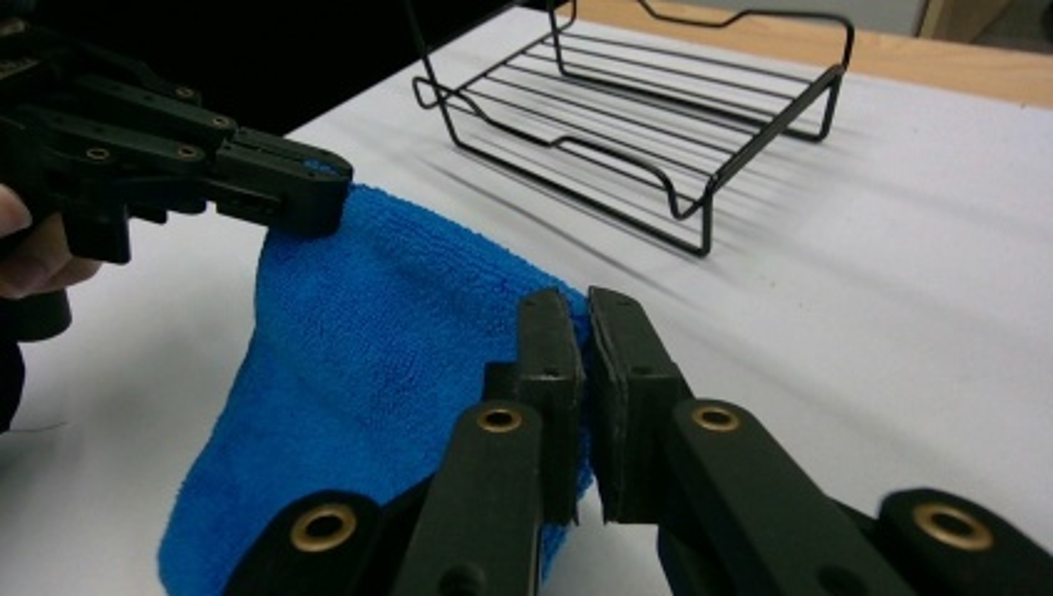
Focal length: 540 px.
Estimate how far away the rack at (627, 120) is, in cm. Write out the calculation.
Real size ≈ 25.6 cm
Edges: (443, 112), (822, 138)
Size in pixels = √((822 - 443)² + (138 - 112)²) = 380 px
Distance = focal length × real size / size in pixels = 540 × 25.6 / 380 = 36.4 cm
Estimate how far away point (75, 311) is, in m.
0.328
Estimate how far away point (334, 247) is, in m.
0.181
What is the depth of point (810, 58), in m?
0.376
